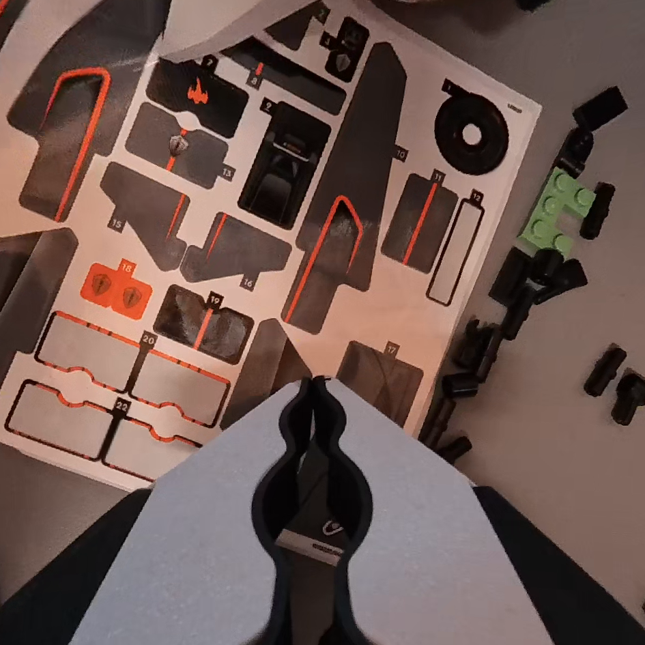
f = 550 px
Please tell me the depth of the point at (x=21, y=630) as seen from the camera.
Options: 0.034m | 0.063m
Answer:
0.063m
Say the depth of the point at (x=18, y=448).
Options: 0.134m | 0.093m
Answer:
0.134m
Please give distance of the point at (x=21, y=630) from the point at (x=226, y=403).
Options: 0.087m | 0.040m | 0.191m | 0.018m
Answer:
0.087m
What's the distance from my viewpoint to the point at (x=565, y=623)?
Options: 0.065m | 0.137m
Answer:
0.065m
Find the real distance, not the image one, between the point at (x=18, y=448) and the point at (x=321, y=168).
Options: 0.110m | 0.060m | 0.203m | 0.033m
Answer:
0.110m
